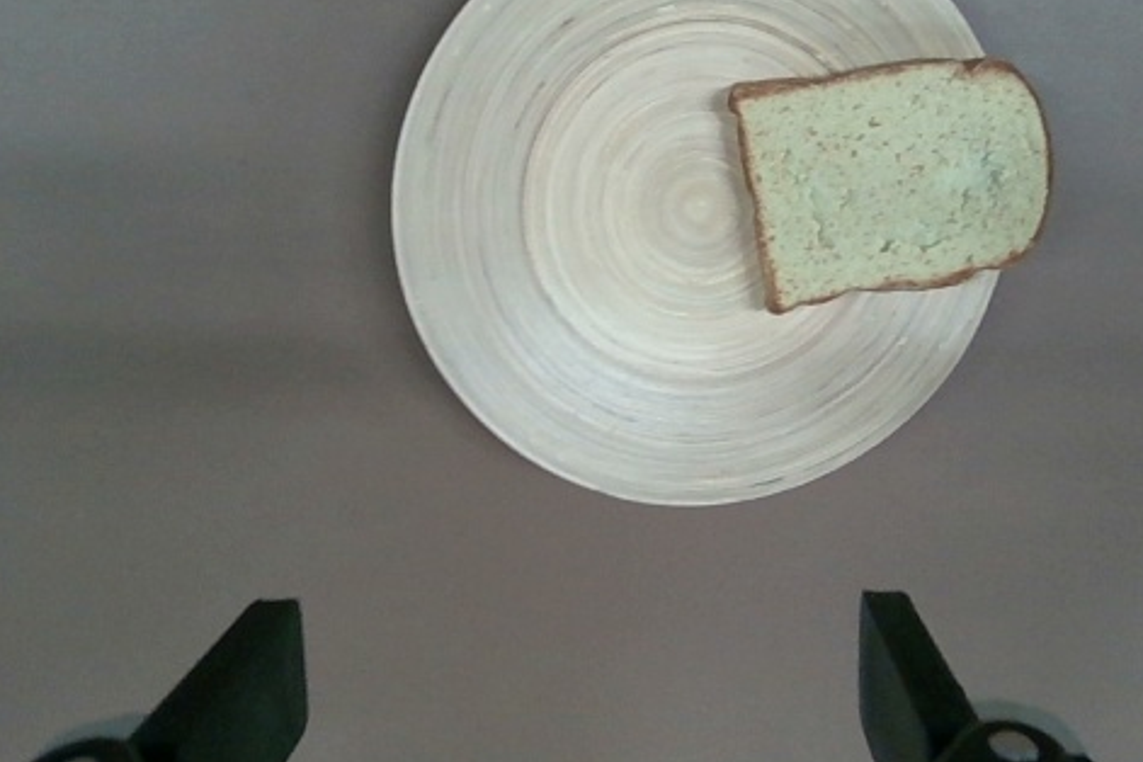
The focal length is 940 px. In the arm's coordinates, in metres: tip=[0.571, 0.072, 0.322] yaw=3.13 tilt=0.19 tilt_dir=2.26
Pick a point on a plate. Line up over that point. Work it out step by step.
Plate: pixel (576, 258)
Going straight down, the gripper lands at: (547, 241)
Offset right in the picture: about 0.014 m
Offset up in the picture: about -0.010 m
Picture right, in the arm's axes = (cos(yaw), sin(yaw)) = (cos(3.13), sin(3.13)) = (-1.000, 0.012)
Picture up, in the arm's axes = (-sin(yaw), cos(yaw)) = (-0.012, -1.000)
Move = offset right * picture right + offset up * picture up = 0.014 * (-1.000, 0.012) + (-0.010) * (-0.012, -1.000) = (-0.014, 0.010) m
Goal = tip + move = (0.571, 0.072) + (-0.014, 0.010) = (0.557, 0.082) m
Length of the move = sqrt((-0.014)^2 + 0.010^2) = 0.017 m
Lined up to begin with (within 0.02 m)? 0.017 < 0.02, so yes
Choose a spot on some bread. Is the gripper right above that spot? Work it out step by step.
Bread: pixel (894, 175)
Going straight down, the gripper lands at: (547, 241)
Offset right in the picture: about 0.167 m
Offset up in the picture: about 0.031 m
Picture right, in the arm's axes = (cos(yaw), sin(yaw)) = (cos(3.13), sin(3.13)) = (-1.000, 0.012)
Picture up, in the arm's axes = (-sin(yaw), cos(yaw)) = (-0.012, -1.000)
Move = offset right * picture right + offset up * picture up = 0.167 * (-1.000, 0.012) + 0.031 * (-0.012, -1.000) = (-0.167, -0.029) m
Goal = tip + move = (0.571, 0.072) + (-0.167, -0.029) = (0.404, 0.043) m
Length of the move = sqrt((-0.167)^2 + (-0.029)^2) = 0.169 m
Lined up (within 0.02 m)? 0.169 >= 0.02, so no
